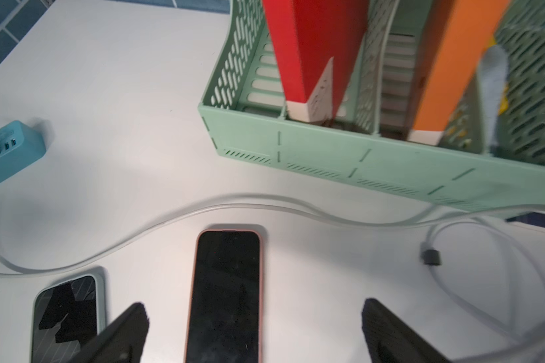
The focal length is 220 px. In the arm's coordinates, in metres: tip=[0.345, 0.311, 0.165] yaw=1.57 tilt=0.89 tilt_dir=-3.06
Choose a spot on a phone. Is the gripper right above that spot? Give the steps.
Phone: pixel (226, 306)
Spot straight below the gripper: (264, 298)
Gap right in the picture ≈ -0.039 m
Gap up in the picture ≈ -0.007 m
Picture right, in the arm's axes = (cos(yaw), sin(yaw)) = (cos(1.57), sin(1.57)) = (0.001, 1.000)
Picture up, in the arm's axes = (-sin(yaw), cos(yaw)) = (-1.000, 0.001)
Move = gap right × picture right + gap up × picture up = -0.039 × (0.001, 1.000) + (-0.007) × (-1.000, 0.001) = (0.007, -0.039) m
New position = tip + move = (0.345, 0.311) + (0.007, -0.039) = (0.352, 0.272) m
Length of the move = √(0.007² + (-0.039)²) = 0.040 m
Lined up (within 0.02 m)? 0.040 ≥ 0.02, so no
